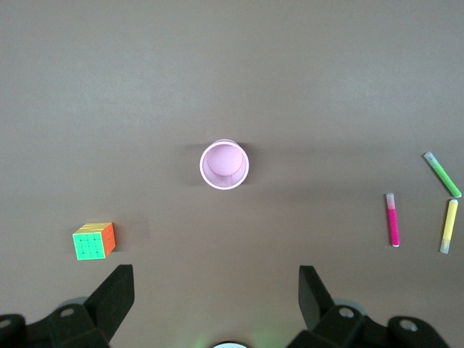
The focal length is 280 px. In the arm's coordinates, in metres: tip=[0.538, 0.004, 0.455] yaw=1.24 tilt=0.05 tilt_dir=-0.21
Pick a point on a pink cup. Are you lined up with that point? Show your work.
Pink cup: at (224, 164)
Where the gripper would land: (228, 179)
Offset right in the picture ≈ -0.008 m
Offset up in the picture ≈ 0.028 m
Picture right, in the arm's axes = (cos(yaw), sin(yaw)) = (cos(1.24), sin(1.24)) = (0.325, 0.946)
Picture up, in the arm's axes = (-sin(yaw), cos(yaw)) = (-0.946, 0.325)
Move = offset right · picture right + offset up · picture up = -0.008 · (0.325, 0.946) + 0.028 · (-0.946, 0.325) = (-0.029, 0.002) m
Target = tip + move = (0.538, 0.004) + (-0.029, 0.002) = (0.509, 0.006) m
Distance to move = √((-0.029)² + 0.002²) = 0.029 m
Lined up (within 0.02 m)? 0.029 ≥ 0.02, so no
